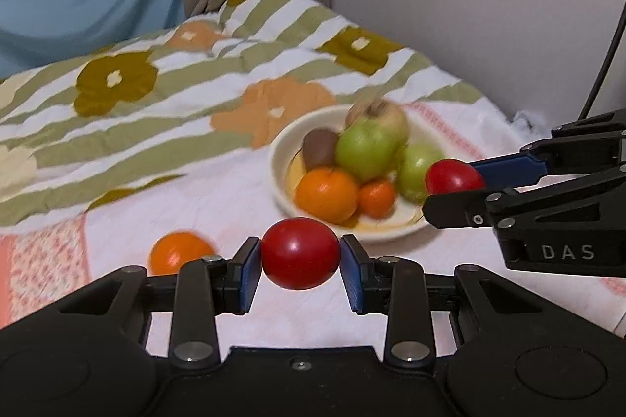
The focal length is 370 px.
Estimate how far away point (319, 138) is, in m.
0.398
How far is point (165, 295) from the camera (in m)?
0.098
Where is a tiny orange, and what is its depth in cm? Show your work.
Pixel: (377, 196)
Edge pixels: (377, 180), (377, 218)
Apparent size = 218 - 180 = 38 px
Actual size ~ 3.7 cm
Depth = focal length * actual size / apparent size = 370 * 3.7 / 38 = 36.0 cm
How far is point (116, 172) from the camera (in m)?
0.693
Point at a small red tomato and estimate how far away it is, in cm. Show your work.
Pixel: (301, 250)
Edge pixels: (300, 218), (300, 290)
Apparent size = 290 - 218 = 72 px
Actual size ~ 2.9 cm
Depth = focal length * actual size / apparent size = 370 * 2.9 / 72 = 14.9 cm
